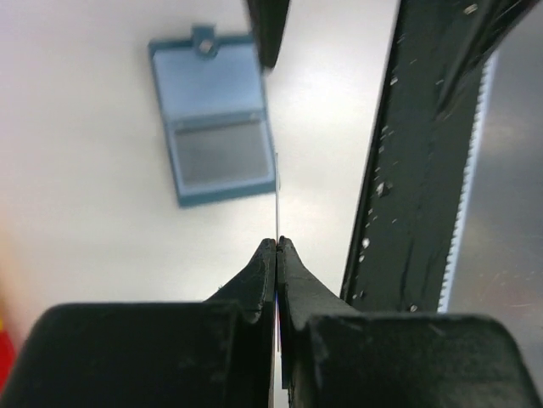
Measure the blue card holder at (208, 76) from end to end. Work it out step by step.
Real span ~ 16.0 cm
Endpoints: (199, 27), (229, 198)
Span in the image = sqrt((229 - 199)**2 + (198 - 27)**2) = 174 px
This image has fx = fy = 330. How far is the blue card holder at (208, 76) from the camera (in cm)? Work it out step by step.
Distance from the camera = focal length * real span / span in the image = 330 * 16.0 / 174 = 30.3 cm
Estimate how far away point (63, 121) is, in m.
0.301
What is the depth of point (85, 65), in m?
0.301
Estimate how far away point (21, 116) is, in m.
0.293
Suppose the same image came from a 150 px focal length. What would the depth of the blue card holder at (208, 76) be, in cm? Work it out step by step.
Distance from the camera = focal length * real span / span in the image = 150 * 16.0 / 174 = 13.8 cm
